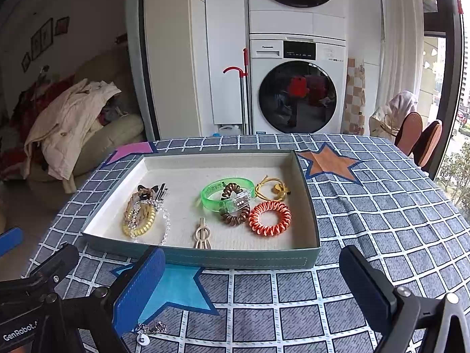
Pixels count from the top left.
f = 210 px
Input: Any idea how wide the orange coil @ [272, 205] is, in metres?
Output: Something like 0.052 m.
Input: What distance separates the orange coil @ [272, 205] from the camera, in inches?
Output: Maybe 10.7 in.
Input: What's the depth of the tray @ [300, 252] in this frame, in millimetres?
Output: 187 mm, roughly.
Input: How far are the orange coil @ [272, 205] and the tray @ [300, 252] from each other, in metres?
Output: Roughly 0.096 m.
